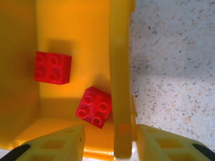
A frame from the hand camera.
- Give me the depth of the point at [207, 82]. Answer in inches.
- 5 in.
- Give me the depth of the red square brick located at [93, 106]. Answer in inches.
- 5 in.
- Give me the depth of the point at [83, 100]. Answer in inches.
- 5 in.
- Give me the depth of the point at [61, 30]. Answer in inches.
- 6 in.
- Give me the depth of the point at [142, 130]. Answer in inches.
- 3 in.
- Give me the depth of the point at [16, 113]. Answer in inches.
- 5 in.
